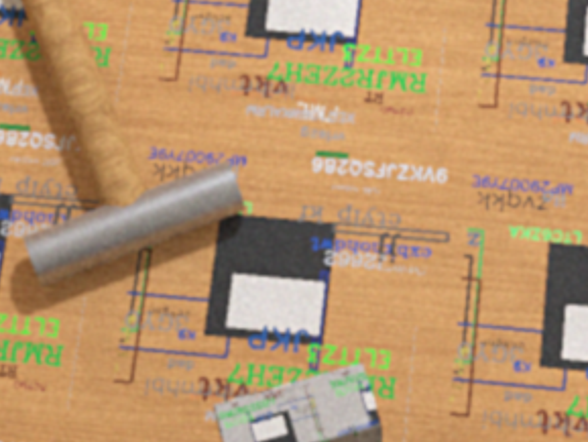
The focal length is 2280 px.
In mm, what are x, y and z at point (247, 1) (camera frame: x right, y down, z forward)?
(-25, -117, 1210)

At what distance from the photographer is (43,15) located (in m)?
1.184

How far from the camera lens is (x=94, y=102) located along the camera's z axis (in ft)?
3.815

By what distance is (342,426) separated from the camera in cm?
102.7

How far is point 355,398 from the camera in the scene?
1.032m

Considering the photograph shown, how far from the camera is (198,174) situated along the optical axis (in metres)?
1.147

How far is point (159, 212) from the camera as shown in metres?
1.138

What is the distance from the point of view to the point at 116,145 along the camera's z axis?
115.4cm

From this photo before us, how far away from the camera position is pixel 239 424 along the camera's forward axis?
1029mm

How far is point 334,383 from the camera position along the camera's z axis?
103.4cm
